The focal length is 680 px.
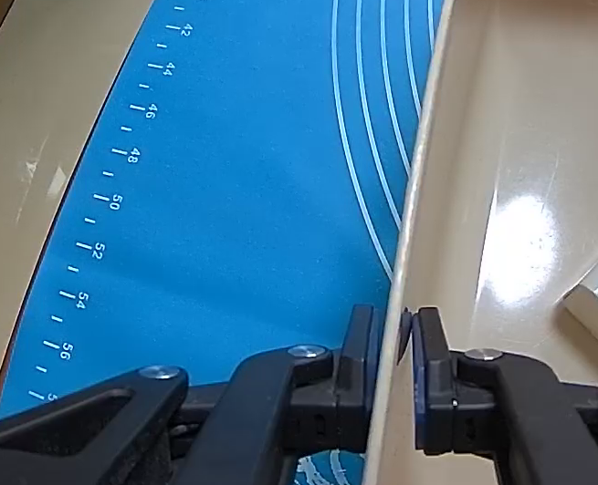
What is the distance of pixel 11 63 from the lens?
826 millimetres

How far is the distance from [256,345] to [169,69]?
4.55 inches

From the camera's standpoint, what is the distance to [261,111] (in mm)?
254

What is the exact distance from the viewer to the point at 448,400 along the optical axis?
0.093 metres

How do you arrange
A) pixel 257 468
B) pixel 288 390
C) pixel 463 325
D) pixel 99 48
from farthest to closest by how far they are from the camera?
pixel 99 48 → pixel 463 325 → pixel 288 390 → pixel 257 468

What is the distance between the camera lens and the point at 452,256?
0.220 meters

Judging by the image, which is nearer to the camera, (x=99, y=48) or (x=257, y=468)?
(x=257, y=468)

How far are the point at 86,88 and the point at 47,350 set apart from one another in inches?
24.70

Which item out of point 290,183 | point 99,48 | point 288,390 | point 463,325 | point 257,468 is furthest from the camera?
point 99,48

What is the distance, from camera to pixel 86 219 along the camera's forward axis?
0.818ft

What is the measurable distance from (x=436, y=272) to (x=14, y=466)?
16.6cm

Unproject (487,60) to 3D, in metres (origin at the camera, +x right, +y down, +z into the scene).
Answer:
(0.069, -0.067, 0.239)

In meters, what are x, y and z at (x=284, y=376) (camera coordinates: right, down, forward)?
(-0.002, 0.019, 0.097)

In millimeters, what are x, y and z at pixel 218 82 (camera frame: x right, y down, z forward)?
(-32, -62, 261)

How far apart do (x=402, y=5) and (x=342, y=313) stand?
0.417ft

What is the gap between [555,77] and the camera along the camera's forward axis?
0.241 metres

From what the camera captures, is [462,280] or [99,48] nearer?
[462,280]

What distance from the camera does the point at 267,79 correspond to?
25.9 cm

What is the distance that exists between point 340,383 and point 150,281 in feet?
0.491

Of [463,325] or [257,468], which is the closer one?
[257,468]

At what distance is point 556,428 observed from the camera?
7.4 cm

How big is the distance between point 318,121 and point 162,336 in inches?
3.79

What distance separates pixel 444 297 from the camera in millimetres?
217
